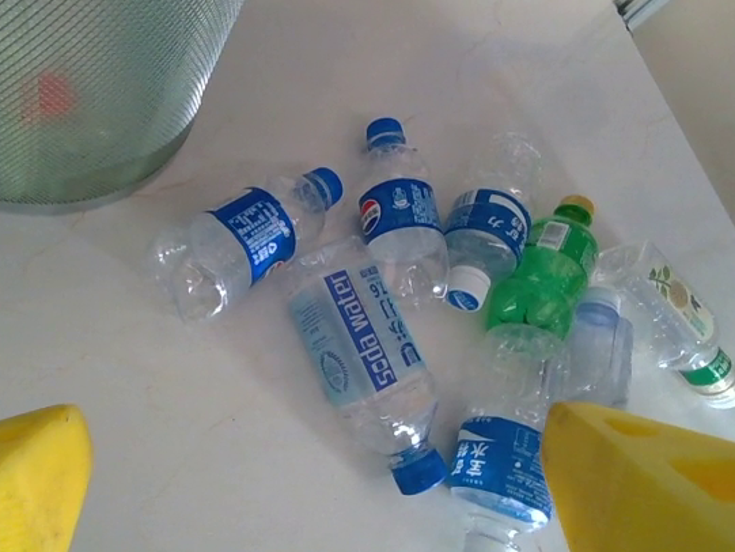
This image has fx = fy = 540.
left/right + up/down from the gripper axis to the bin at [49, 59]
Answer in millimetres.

To line the gripper up with the bin at [49, 59] in its own frame, it should move 106 millimetres to the left and 42 millimetres up.

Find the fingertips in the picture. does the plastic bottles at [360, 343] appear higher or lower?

The plastic bottles at [360, 343] is higher in the picture.

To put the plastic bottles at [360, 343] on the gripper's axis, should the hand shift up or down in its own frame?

In the tool frame, the vertical direction toward the plastic bottles at [360, 343] is down.

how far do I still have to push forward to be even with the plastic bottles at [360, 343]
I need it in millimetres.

Something like 193 millimetres.

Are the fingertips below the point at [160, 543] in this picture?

No.

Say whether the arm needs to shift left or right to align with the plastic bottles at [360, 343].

right

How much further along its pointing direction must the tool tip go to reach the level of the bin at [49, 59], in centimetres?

Looks like 15 centimetres.

